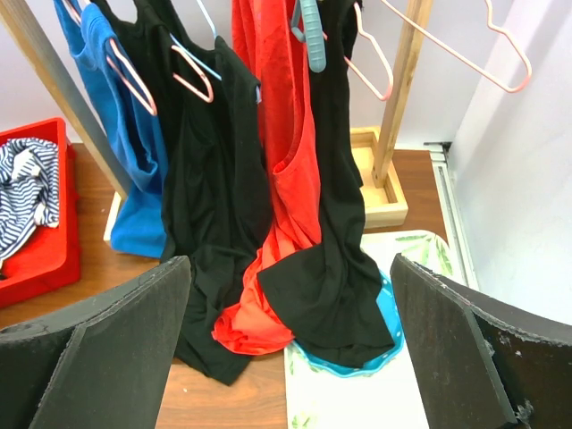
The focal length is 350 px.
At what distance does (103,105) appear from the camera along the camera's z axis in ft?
1.820

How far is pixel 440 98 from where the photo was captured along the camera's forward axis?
29.57 inches

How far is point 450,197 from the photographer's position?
2.489ft

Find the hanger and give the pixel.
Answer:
[450, 50]

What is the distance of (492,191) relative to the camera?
2.058 feet

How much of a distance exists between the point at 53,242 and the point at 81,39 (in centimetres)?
41.4

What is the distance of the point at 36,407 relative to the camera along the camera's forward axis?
0.064 m

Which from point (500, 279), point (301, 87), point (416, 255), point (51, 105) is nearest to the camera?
point (301, 87)

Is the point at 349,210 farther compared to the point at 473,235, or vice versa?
the point at 473,235

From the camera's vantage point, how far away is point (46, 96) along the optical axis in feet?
2.661

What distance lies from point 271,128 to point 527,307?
448 mm

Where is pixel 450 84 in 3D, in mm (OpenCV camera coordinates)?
(325, -280, 721)

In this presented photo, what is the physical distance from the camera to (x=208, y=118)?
0.499 m

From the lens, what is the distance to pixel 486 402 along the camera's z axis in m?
0.077

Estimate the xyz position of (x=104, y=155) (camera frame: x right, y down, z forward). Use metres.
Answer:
(-0.329, -0.113, 0.607)

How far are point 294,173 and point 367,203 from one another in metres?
0.289

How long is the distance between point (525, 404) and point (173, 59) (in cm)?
43.4

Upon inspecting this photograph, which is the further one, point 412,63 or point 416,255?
point 416,255
